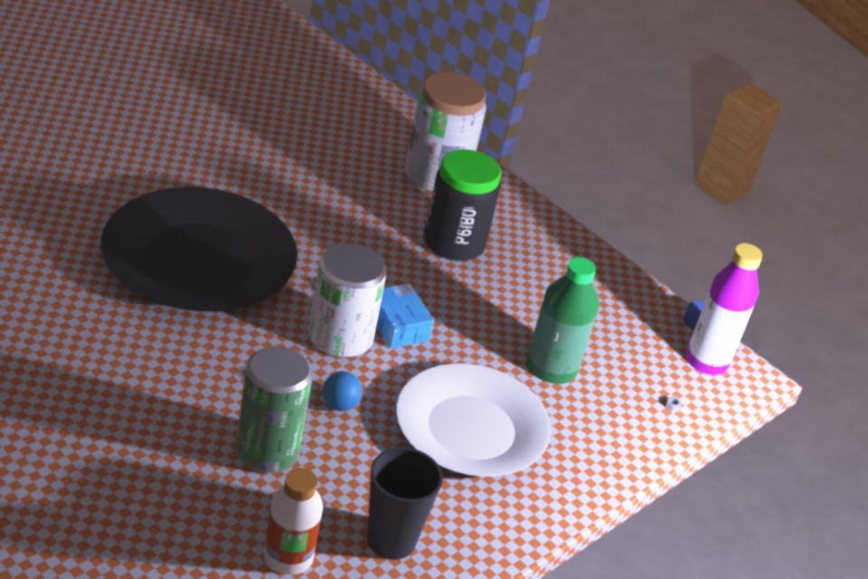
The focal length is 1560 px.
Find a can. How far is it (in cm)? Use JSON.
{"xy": [273, 409], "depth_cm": 152.9}
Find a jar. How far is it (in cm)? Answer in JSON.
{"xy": [462, 204], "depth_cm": 184.5}
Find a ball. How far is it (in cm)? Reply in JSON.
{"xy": [342, 391], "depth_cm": 164.9}
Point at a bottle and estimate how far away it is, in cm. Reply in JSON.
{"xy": [564, 324], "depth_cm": 171.2}
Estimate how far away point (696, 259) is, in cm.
352.2
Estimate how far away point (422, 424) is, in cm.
167.2
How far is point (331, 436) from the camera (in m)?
1.647
